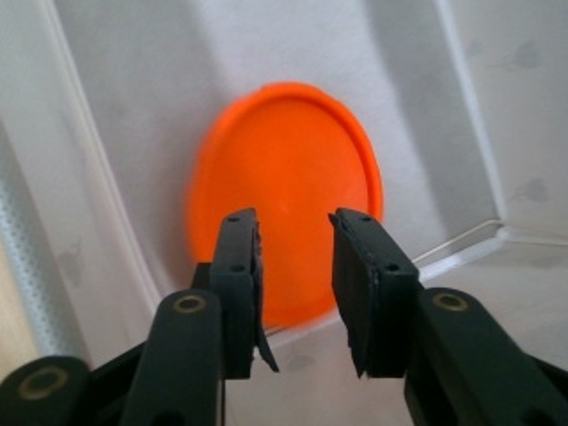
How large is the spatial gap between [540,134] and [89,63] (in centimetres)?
30.2

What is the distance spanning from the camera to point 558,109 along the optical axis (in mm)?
255

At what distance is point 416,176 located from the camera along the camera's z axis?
29.8cm

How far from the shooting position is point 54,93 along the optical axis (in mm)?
230

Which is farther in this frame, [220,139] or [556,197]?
[556,197]

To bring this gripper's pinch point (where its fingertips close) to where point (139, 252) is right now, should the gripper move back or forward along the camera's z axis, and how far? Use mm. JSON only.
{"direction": "forward", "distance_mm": 134}

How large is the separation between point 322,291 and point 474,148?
0.551 ft

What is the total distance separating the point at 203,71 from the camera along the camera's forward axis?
0.256 meters

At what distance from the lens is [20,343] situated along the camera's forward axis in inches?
9.04

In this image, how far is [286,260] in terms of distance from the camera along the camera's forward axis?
26.0 centimetres

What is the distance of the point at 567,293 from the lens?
23.5cm

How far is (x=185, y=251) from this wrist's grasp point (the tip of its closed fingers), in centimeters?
15.9

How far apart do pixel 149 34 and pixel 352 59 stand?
14.2 centimetres

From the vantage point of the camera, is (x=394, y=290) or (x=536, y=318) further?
(x=536, y=318)

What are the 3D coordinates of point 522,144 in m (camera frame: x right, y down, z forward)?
(0.170, -0.049, 0.284)

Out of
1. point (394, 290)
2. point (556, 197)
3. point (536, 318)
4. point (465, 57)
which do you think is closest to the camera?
point (394, 290)

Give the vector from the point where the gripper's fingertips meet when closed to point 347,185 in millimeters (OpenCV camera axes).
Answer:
(40, -28, 158)

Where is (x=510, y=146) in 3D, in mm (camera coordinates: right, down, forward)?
(167, -49, 293)

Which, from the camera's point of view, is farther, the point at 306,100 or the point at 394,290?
the point at 306,100

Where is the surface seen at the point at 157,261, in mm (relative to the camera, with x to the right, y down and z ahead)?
(-84, 32, 250)

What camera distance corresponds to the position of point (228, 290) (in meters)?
0.077

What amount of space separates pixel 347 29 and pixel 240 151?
0.408 feet

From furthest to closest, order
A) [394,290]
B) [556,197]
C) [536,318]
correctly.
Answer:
1. [556,197]
2. [536,318]
3. [394,290]

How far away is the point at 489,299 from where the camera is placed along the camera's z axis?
0.258m

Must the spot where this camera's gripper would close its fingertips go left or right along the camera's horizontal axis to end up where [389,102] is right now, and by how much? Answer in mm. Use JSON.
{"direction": "right", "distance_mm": 75}

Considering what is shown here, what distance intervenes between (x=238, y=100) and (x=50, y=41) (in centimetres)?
12.2

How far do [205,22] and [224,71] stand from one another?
1.38 inches
